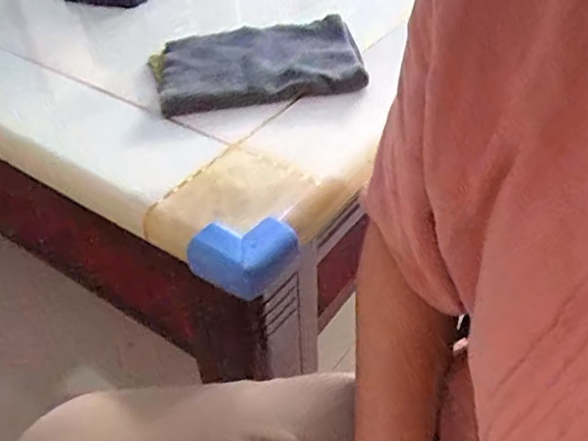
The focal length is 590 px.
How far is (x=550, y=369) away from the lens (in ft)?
0.75

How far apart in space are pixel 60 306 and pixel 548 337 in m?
1.09

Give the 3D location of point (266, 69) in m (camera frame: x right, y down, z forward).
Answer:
(-0.028, -0.155, 0.606)

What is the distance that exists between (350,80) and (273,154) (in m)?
0.13

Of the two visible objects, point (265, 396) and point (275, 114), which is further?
point (275, 114)

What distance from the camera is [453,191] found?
9.92 inches

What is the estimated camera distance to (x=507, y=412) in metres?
0.25

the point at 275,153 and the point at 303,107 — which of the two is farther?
the point at 303,107

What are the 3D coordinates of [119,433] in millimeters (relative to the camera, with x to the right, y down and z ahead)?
(-102, 124, 344)

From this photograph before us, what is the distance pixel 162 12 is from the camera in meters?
0.85

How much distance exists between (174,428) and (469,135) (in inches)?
9.85

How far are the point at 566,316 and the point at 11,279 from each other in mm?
1152

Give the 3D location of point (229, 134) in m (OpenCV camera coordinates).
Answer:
(-0.059, -0.079, 0.545)

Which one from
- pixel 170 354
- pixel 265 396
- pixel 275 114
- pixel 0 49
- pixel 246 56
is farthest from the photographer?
pixel 170 354

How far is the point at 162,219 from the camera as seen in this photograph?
468 mm

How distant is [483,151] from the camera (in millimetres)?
231

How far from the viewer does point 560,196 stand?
0.21 meters

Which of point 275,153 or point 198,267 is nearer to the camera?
point 198,267

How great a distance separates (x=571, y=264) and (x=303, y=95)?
40.4cm

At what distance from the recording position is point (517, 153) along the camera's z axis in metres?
0.22

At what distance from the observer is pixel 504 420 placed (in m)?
0.25

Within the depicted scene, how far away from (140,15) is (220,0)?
0.21 meters

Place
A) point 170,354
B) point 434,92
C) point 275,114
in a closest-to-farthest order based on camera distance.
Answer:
1. point 434,92
2. point 275,114
3. point 170,354
